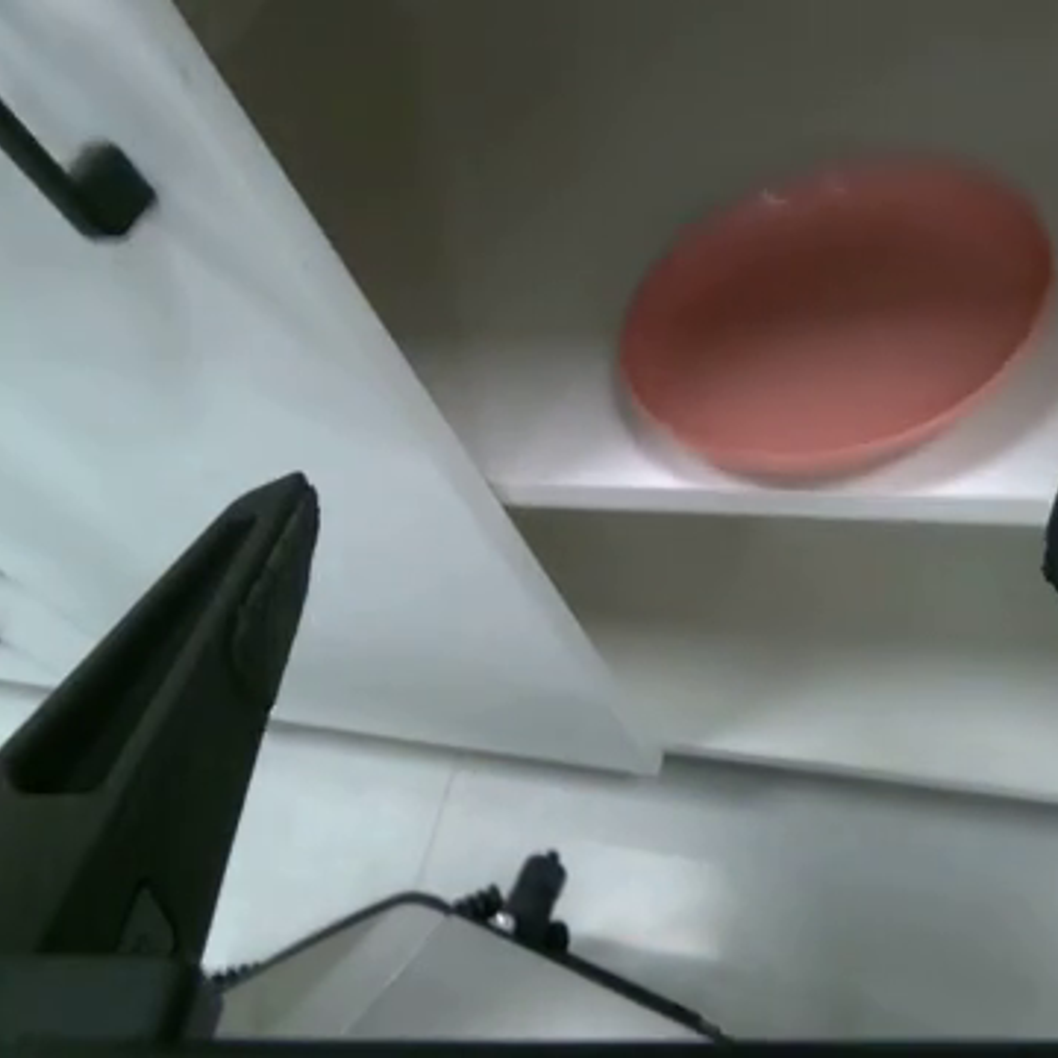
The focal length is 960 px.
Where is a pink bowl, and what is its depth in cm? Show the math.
Position in the image: (833, 318)
Edges: (649, 413), (1038, 218)
Size in pixels = sqrt((1038 - 649)**2 + (413 - 218)**2) = 435 px
Actual size ~ 16.4 cm
Distance from the camera = focal length * actual size / size in pixels = 960 * 16.4 / 435 = 36.2 cm
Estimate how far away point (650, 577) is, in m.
0.69
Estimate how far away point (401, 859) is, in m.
0.76
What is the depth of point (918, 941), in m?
0.63
